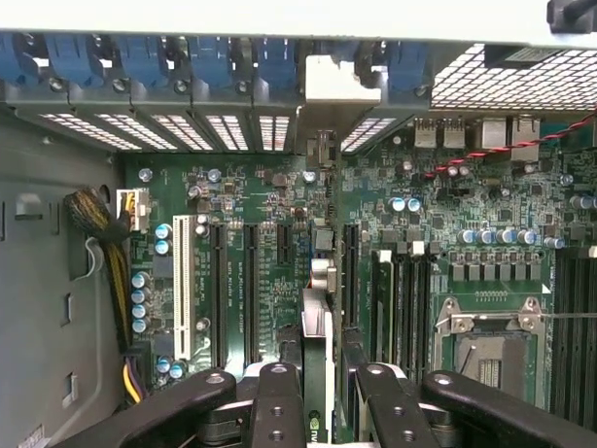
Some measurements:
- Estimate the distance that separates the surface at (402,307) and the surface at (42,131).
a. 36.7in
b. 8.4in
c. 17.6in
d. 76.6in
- b
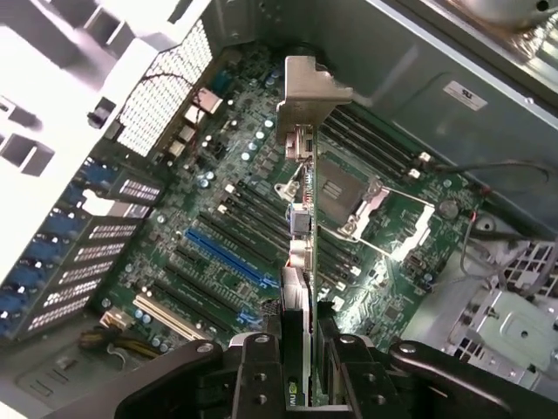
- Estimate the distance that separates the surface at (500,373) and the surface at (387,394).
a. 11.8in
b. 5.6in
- a
